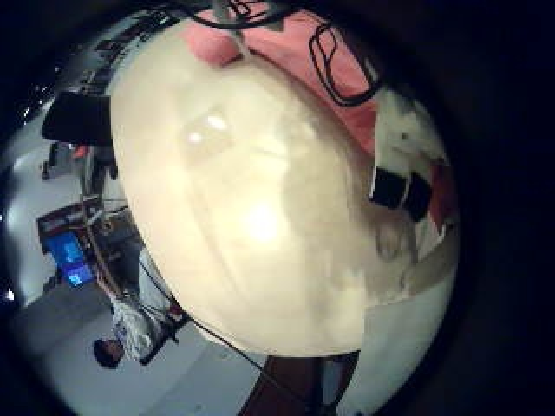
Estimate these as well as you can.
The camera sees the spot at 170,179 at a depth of 0.14 metres.
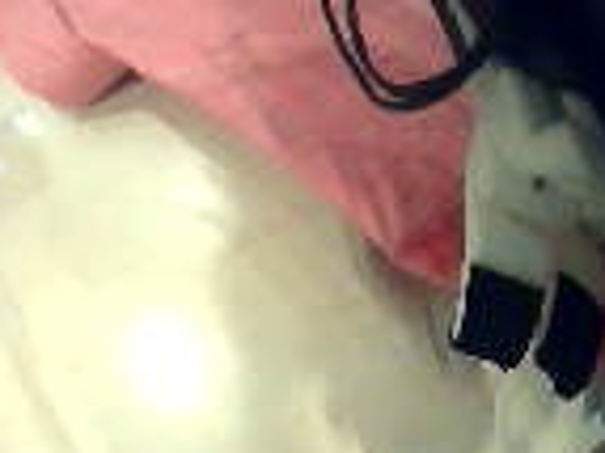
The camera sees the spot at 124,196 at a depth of 0.13 metres.
